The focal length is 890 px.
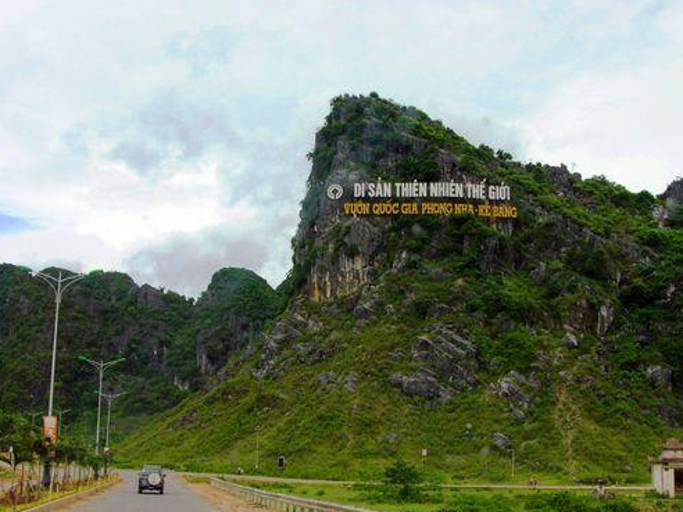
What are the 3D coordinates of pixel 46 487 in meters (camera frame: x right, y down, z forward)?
(-15.47, 12.15, 46.56)

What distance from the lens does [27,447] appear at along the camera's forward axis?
39.7 m

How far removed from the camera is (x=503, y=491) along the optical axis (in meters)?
68.0

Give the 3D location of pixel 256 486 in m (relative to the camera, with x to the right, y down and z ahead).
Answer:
(-6.40, 17.27, 66.60)

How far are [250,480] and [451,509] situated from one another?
135 ft

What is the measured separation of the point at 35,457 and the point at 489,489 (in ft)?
128

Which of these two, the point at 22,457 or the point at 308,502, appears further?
the point at 22,457

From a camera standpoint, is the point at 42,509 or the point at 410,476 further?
the point at 410,476

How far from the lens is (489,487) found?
7438 cm

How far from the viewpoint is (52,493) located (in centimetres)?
4625

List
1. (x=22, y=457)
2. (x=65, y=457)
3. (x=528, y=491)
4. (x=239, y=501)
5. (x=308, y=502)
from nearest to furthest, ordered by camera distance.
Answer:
(x=308, y=502)
(x=22, y=457)
(x=239, y=501)
(x=65, y=457)
(x=528, y=491)

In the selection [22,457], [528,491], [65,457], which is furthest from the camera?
[528,491]

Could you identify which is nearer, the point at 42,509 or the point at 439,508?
the point at 42,509

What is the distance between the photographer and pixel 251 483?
72289 mm

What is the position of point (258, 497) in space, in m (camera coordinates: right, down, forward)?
(-4.19, 12.26, 45.11)

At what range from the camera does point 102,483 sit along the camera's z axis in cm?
6821

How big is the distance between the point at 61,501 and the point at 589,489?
47.5m

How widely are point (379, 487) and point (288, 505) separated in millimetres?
24962

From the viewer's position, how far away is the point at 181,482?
78403 mm

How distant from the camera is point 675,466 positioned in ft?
205

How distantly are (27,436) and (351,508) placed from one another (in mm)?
19034

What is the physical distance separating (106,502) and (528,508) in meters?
21.7

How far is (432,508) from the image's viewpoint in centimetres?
4697
